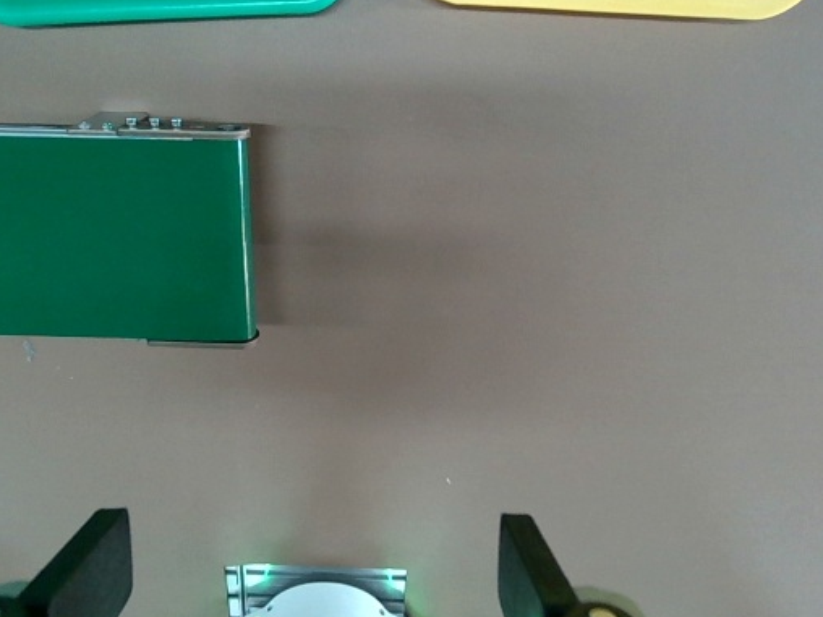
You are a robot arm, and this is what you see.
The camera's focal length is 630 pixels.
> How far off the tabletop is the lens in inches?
roughly 18.5 in
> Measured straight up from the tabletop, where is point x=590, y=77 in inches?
roughly 0.0 in
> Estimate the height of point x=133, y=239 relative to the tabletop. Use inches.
roughly 2.7 in
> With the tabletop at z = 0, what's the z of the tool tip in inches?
roughly 13.8 in
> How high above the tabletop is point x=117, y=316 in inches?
roughly 2.8 in
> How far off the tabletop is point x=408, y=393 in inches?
roughly 0.0 in
